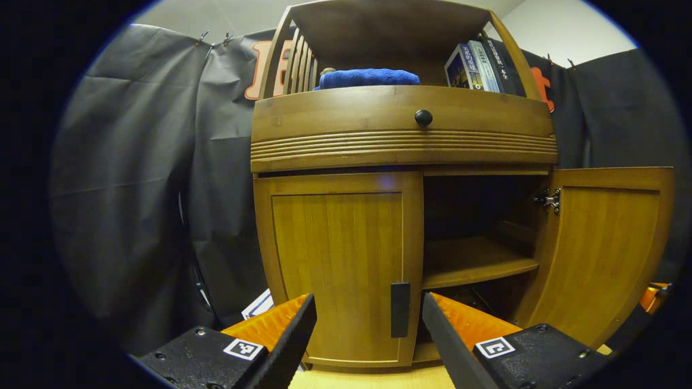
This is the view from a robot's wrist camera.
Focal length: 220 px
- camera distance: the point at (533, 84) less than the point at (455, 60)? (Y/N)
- Y
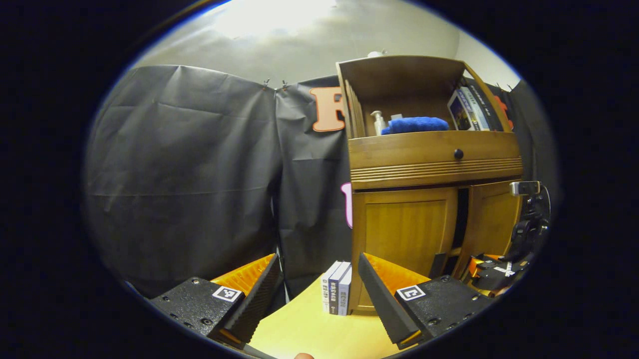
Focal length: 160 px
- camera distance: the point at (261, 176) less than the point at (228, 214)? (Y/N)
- N
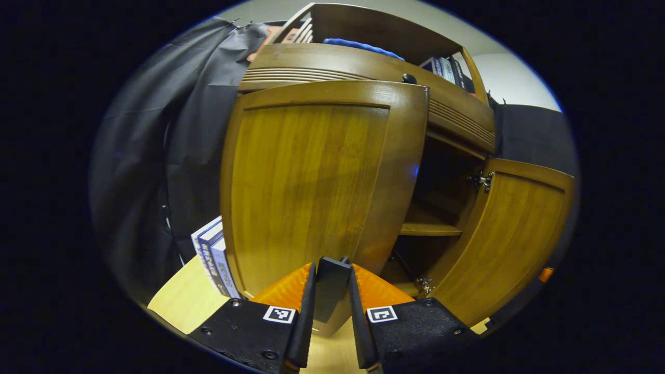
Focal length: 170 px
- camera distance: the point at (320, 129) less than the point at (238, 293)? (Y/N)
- Y
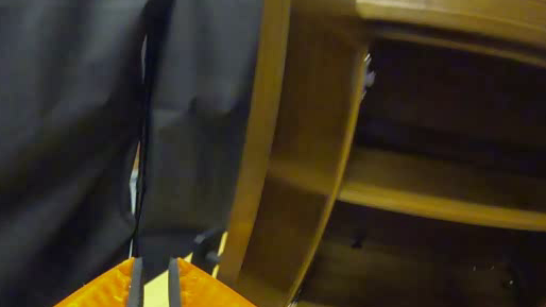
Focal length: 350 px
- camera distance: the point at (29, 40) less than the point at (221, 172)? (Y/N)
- Y
